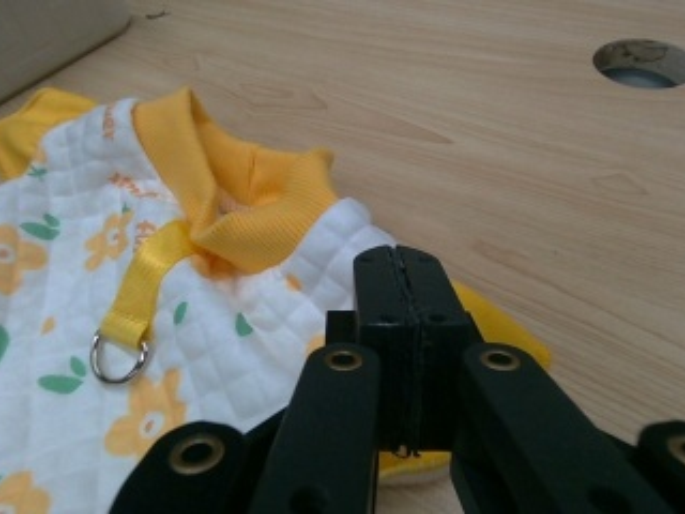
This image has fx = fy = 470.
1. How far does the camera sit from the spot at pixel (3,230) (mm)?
about 179 millimeters
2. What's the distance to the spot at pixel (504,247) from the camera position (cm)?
about 17.3 centimeters
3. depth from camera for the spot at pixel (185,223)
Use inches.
about 6.6 inches
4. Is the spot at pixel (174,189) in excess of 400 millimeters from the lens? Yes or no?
no
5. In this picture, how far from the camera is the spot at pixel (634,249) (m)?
about 0.165 meters
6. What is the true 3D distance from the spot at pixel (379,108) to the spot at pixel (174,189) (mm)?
about 115 millimeters
